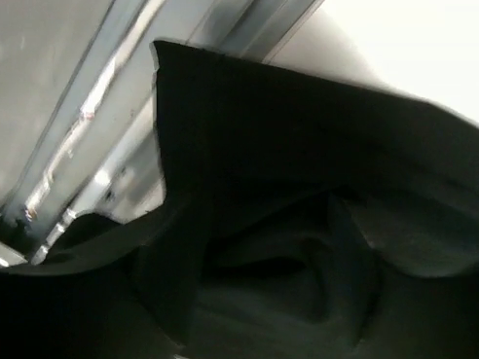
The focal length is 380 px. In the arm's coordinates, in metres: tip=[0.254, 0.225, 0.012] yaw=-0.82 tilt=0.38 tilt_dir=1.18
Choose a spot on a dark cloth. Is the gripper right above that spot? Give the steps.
Dark cloth: pixel (253, 266)
Spot straight below the gripper: (268, 190)
Offset right in the image ≈ -0.003 m
Offset up in the image ≈ -0.024 m
Image right, in the arm's axes = (cos(yaw), sin(yaw)) = (cos(-0.82), sin(-0.82)) = (0.682, -0.731)
Image up, in the arm's axes = (-sin(yaw), cos(yaw)) = (0.731, 0.682)
Move = offset right * image right + offset up * image up = -0.003 * (0.682, -0.731) + (-0.024) * (0.731, 0.682) = (-0.020, -0.014) m
New position = tip + move = (0.254, 0.225) + (-0.020, -0.014) = (0.234, 0.211) m
Distance to move = sqrt((-0.020)^2 + (-0.014)^2) = 0.024 m
Lined up (within 0.02 m)? 0.024 >= 0.02, so no
